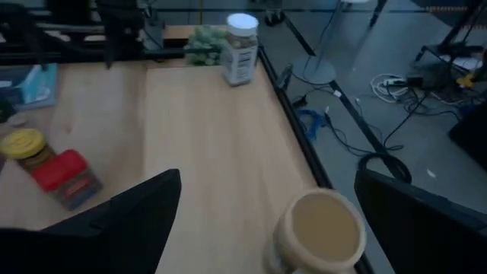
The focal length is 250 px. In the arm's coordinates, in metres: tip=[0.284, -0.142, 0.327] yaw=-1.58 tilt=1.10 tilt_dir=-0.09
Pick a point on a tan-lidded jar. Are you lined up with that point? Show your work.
Tan-lidded jar: pixel (319, 237)
Where the gripper would land, going straight down: below the image
Offset right in the image ≈ 0.051 m
Offset up in the image ≈ 0.002 m
Image right, in the arm's axes = (cos(yaw), sin(yaw)) = (cos(-1.58), sin(-1.58)) = (-0.009, -1.000)
Image up, in the arm's axes = (-sin(yaw), cos(yaw)) = (1.000, -0.009)
Move = offset right × image right + offset up × image up = 0.051 × (-0.009, -1.000) + 0.002 × (1.000, -0.009) = (0.002, -0.051) m
Target = tip + move = (0.284, -0.142) + (0.002, -0.051) = (0.286, -0.193) m
Distance to move = √(0.002² + (-0.051)²) = 0.051 m
Lined up (within 0.02 m)? 0.051 ≥ 0.02, so no
